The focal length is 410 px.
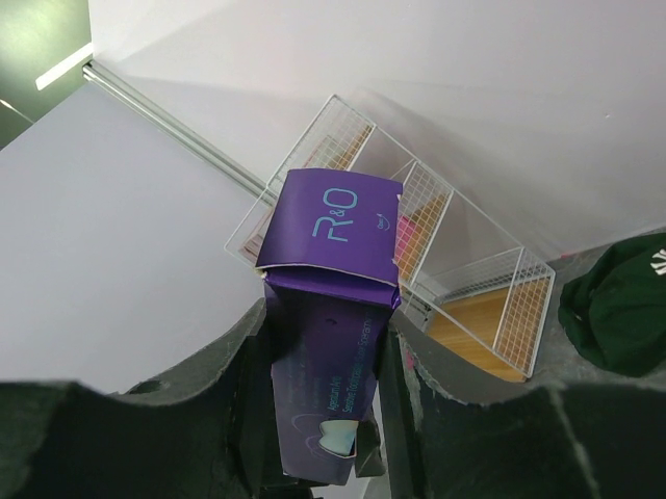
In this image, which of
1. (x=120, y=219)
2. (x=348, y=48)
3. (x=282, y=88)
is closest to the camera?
(x=348, y=48)

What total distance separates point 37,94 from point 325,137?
7.348 ft

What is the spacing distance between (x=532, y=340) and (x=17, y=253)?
898mm

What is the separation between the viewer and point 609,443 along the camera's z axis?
31 millimetres

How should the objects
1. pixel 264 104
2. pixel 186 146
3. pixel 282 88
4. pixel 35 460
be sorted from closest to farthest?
pixel 35 460 → pixel 282 88 → pixel 264 104 → pixel 186 146

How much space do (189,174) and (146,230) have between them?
0.529 ft

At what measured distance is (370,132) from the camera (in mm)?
611

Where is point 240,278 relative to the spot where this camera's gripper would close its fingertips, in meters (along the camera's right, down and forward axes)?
(-0.194, 0.039, 0.734)

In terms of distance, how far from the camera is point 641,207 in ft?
1.864

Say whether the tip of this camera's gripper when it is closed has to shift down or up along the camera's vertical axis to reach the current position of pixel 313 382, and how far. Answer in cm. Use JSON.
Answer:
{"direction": "down", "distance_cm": 2.6}

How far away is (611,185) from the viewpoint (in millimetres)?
563

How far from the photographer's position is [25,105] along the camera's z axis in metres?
2.090

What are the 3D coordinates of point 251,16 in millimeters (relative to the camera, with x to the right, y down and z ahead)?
(-121, -355, 611)

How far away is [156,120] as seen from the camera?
34.88 inches

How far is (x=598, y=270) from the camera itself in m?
0.553

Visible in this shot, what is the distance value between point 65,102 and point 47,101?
5.542ft

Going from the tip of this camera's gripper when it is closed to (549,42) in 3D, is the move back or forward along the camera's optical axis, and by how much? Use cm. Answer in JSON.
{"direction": "forward", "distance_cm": 30.9}

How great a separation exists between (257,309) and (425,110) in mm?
550

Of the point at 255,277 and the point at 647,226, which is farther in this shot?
the point at 255,277

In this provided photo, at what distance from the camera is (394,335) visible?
10.6 cm

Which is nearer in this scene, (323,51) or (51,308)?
(323,51)

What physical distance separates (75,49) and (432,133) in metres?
2.164

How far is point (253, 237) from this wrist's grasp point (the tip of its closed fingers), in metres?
0.474

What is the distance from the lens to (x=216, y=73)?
2.425 feet

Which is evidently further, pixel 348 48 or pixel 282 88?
pixel 282 88

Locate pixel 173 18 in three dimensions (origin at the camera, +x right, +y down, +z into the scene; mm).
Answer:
(-267, -394, 682)

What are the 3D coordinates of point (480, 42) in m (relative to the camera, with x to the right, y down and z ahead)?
(0.182, -0.255, 0.492)
